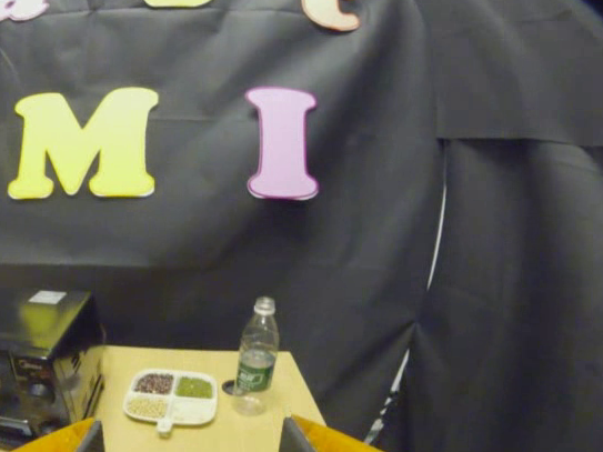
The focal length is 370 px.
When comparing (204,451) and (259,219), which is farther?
(259,219)

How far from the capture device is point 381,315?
901 mm

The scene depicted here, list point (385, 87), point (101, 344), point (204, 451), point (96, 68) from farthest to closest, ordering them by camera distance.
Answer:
point (385, 87), point (96, 68), point (101, 344), point (204, 451)

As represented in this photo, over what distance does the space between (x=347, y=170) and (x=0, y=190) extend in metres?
0.814

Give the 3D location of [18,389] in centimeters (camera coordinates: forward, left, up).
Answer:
(27.9, 32.7, -21.6)

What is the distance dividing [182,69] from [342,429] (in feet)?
3.949

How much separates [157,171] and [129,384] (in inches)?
20.03

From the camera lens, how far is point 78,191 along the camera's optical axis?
26.57 inches

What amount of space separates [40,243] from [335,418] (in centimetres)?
98.2

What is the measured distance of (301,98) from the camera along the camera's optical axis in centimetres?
78.9

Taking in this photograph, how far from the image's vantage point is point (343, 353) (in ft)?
2.919

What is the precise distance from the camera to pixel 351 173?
0.844 metres

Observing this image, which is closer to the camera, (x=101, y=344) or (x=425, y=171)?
(x=101, y=344)

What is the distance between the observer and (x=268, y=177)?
0.784 meters

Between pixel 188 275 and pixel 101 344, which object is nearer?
pixel 101 344

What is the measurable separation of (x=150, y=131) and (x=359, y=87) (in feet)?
1.685

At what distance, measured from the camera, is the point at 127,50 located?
67.6 cm

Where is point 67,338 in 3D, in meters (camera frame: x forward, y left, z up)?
(0.355, 0.290, -0.156)

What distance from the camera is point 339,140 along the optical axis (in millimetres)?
825

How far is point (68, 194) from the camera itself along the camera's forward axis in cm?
66.5

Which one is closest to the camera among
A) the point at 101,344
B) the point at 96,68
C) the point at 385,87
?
the point at 101,344

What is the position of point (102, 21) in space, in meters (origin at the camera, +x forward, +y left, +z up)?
(0.646, 0.411, 0.611)

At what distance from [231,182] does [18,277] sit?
22.13 inches
